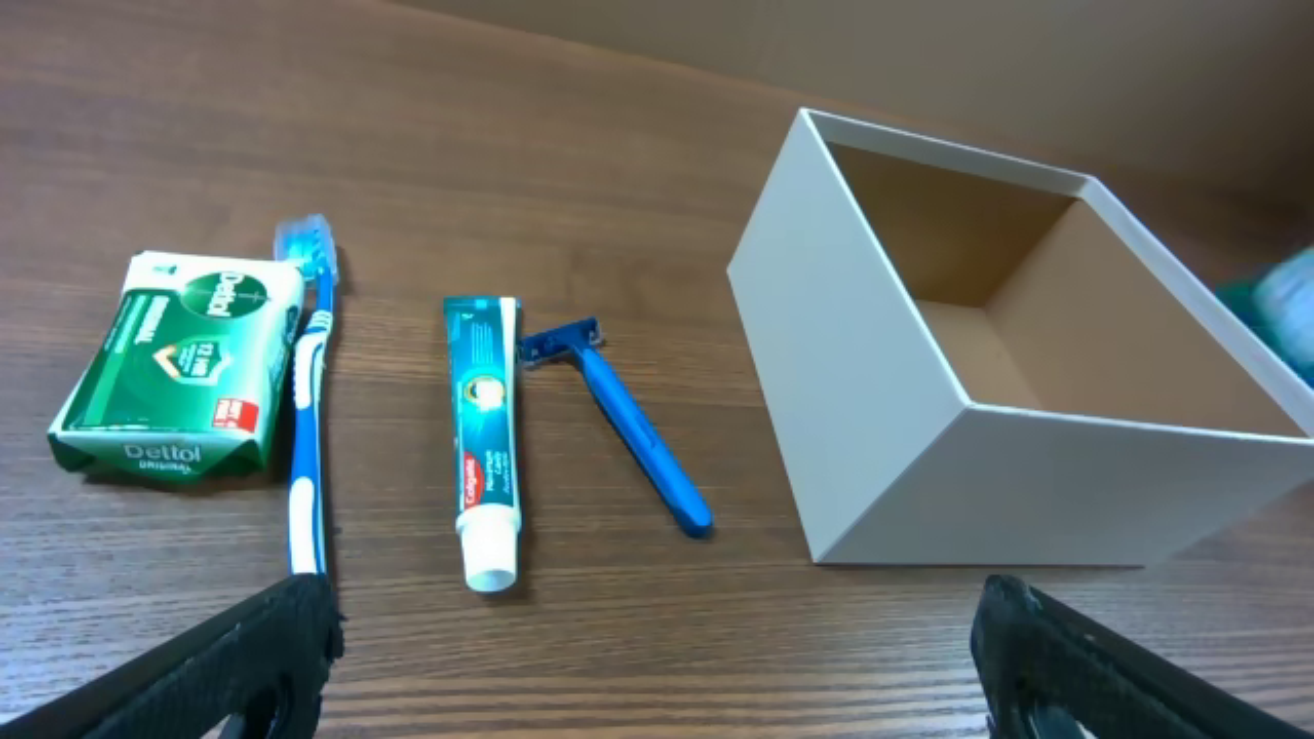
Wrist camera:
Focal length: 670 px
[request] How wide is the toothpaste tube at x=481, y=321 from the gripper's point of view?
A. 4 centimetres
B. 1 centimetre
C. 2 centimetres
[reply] C.
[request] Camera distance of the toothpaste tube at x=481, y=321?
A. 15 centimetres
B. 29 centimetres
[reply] B.
